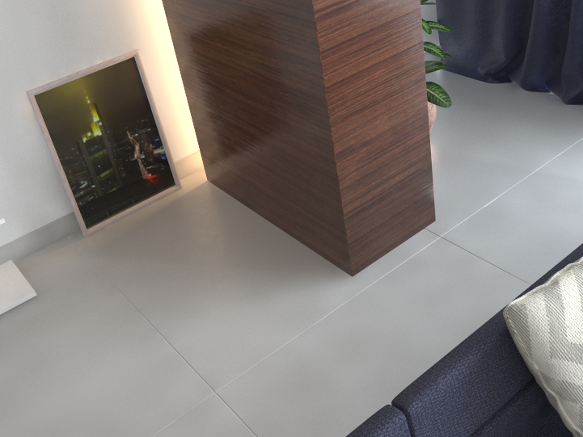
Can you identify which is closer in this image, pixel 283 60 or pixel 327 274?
pixel 283 60

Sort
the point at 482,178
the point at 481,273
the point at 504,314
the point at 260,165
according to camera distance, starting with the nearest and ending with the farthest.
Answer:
1. the point at 504,314
2. the point at 481,273
3. the point at 260,165
4. the point at 482,178

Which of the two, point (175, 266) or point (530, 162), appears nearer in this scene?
point (175, 266)

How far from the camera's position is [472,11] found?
12.2 ft

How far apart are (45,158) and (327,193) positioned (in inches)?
49.8

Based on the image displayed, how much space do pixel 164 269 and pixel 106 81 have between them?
84 centimetres

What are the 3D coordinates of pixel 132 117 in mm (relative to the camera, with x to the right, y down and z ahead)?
(-706, -448, 3151)

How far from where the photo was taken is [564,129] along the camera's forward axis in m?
3.30

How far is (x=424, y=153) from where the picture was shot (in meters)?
2.68

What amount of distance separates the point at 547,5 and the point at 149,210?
2.12 m

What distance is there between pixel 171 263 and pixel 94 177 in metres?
0.56

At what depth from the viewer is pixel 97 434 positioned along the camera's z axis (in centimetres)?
230

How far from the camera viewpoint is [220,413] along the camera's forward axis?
229 cm

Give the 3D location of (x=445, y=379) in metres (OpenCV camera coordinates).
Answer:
(0.31, 0.32, 1.47)

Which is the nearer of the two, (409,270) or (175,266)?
(409,270)

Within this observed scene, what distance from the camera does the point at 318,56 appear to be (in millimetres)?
2195

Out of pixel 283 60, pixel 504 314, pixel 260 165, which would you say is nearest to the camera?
pixel 504 314

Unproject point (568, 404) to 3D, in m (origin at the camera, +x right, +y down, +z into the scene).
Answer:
(0.55, 0.37, 1.46)

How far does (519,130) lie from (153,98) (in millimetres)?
1720

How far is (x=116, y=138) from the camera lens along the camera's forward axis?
3.14m

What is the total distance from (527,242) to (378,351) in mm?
763

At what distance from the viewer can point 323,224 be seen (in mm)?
2690

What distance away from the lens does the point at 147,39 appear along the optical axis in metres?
3.08
